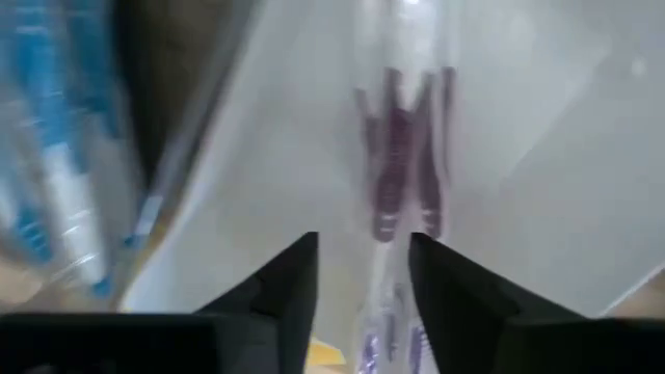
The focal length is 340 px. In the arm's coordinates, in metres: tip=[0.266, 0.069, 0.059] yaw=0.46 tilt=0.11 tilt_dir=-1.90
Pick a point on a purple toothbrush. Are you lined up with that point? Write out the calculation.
Purple toothbrush: pixel (400, 167)
Where the gripper would land: (365, 213)
Error right in the image ~ 0.012 m
Error up in the image ~ 0.021 m
Image right, in the arm's axes = (cos(yaw), sin(yaw)) = (cos(0.46), sin(0.46)) = (0.896, 0.444)
Image up, in the arm's axes = (-sin(yaw), cos(yaw)) = (-0.444, 0.896)
Move = error right * image right + error up * image up = 0.012 * (0.896, 0.444) + 0.021 * (-0.444, 0.896) = (0.001, 0.024) m
New position = tip + move = (0.266, 0.069) + (0.001, 0.024) = (0.267, 0.093) m
Length of the move = sqrt(0.001**2 + 0.024**2) = 0.024 m
Lined up (within 0.02 m)? 0.024 >= 0.02, so no
